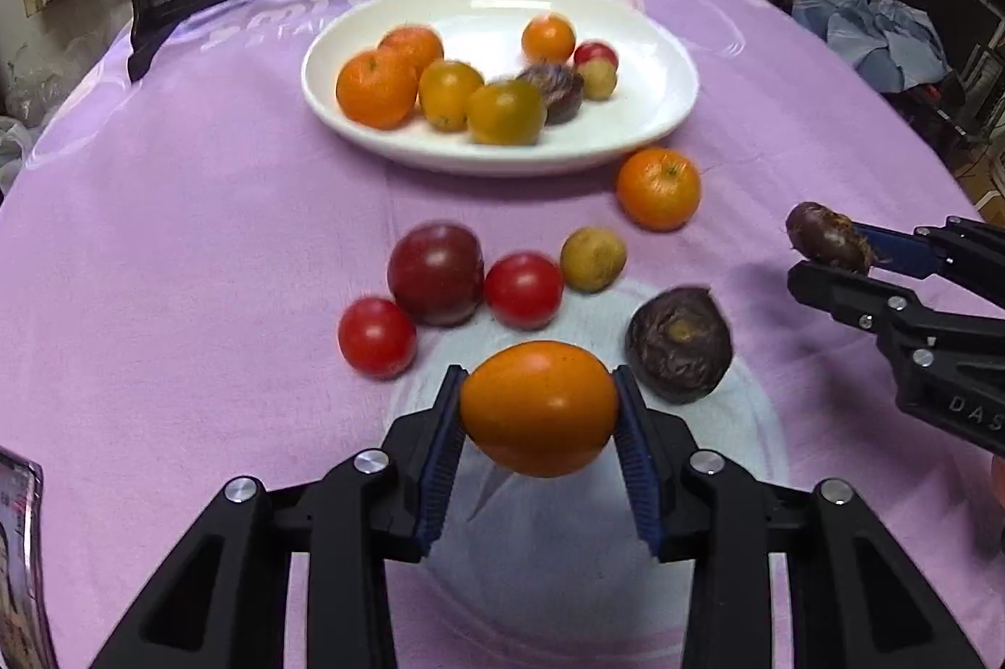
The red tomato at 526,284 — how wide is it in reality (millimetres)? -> About 30 millimetres.
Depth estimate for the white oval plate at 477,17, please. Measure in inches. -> About 12.7 inches.
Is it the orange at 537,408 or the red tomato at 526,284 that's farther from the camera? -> The red tomato.
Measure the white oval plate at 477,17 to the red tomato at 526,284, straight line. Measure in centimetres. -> About 26.8 centimetres.
